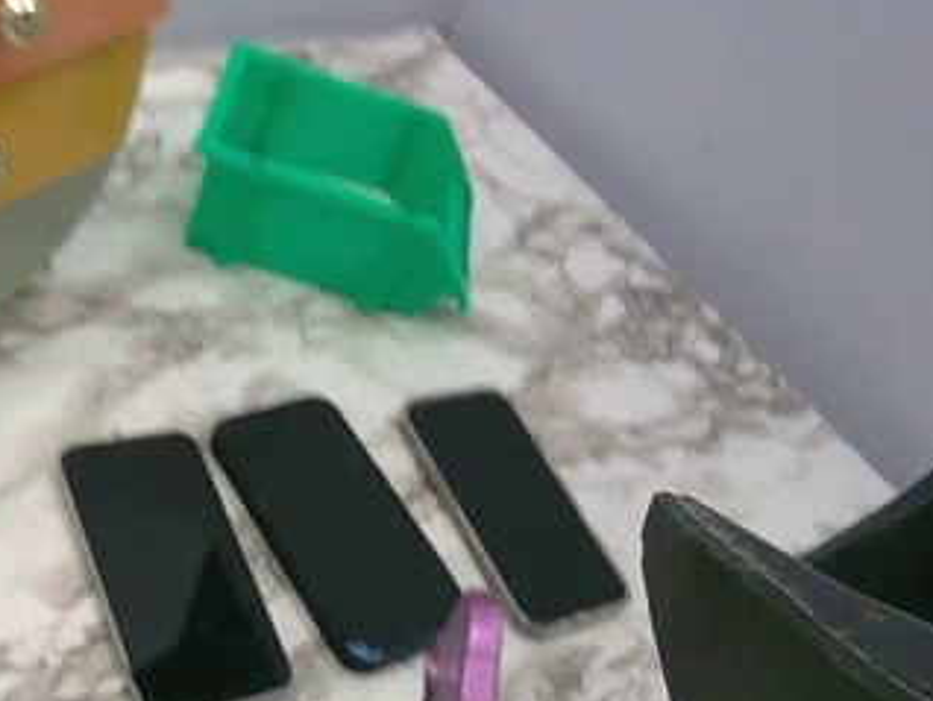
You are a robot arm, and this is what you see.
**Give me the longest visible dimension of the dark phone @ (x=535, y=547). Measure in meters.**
approx. 0.143 meters

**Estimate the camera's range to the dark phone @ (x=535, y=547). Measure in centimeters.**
approx. 59.8 centimeters

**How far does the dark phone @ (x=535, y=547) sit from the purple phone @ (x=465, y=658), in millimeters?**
approx. 372 millimeters

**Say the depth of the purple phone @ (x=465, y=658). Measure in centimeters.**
approx. 23.4 centimeters

